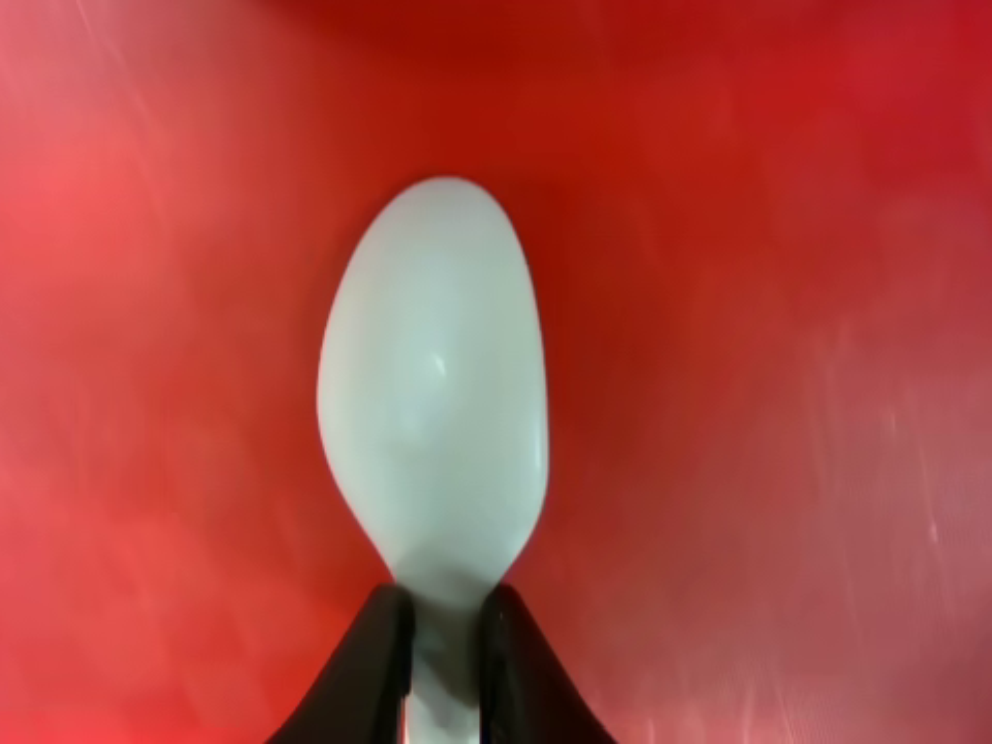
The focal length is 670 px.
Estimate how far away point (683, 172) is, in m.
0.085
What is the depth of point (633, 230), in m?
0.087
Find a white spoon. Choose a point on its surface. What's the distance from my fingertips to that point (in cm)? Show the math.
Where the fingertips would meet: pixel (438, 616), depth ≈ 9.5 cm
White spoon: pixel (430, 368), depth ≈ 8.3 cm
Ahead = object depth - fingertip depth = 8.3 - 9.5 = -1.2 cm
Right of the fingertips ≈ -0.1 cm
Down from the fingertips ≈ -3.5 cm
Total distance = √(ahead² + right² + down²) = √((-1.2)² + (-0.1)² + (-3.5)²) = 3.7 cm
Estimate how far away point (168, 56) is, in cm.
8.6
